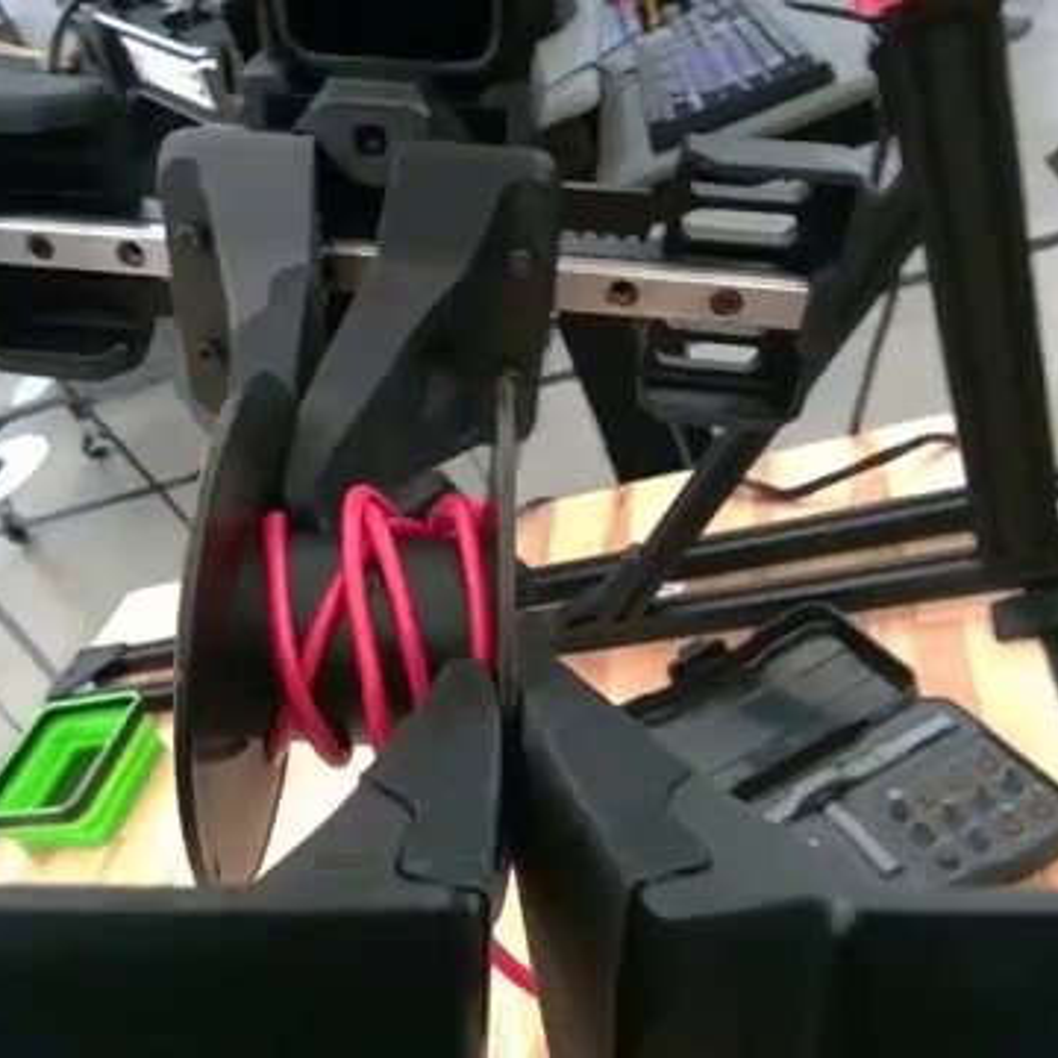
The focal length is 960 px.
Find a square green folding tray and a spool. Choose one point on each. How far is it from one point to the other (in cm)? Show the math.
Square green folding tray: at (60, 797), depth ≈ 73.2 cm
Spool: at (227, 700), depth ≈ 11.8 cm
Offset in the image plane ≈ 30.9 cm
Depth offset = 73.2 - 11.8 = 61.4 cm
Distance = √(offset in the image plane² + depth offset²) = √(30.9² + 61.4²) = 68.7 cm
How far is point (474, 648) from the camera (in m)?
0.116
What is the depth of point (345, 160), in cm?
18.2
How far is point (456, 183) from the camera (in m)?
0.164
